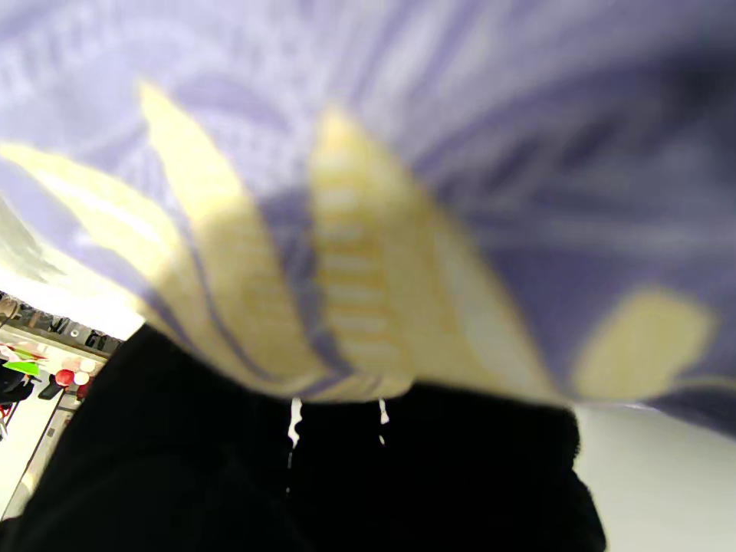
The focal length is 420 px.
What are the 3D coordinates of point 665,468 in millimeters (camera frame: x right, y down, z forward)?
(296, 192, 433)

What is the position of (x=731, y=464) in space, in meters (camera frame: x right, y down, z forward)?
(0.335, 0.175, 0.405)

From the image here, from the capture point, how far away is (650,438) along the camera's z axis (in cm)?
45.3

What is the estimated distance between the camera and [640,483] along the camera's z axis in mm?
437

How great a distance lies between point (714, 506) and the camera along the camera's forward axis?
395 millimetres

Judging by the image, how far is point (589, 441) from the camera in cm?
48.8

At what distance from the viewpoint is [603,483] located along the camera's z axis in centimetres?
45.5

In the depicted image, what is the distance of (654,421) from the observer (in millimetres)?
461

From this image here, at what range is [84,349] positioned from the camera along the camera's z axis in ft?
4.87

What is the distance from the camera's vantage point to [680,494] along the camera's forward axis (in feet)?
1.36

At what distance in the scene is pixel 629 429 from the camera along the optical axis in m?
0.47
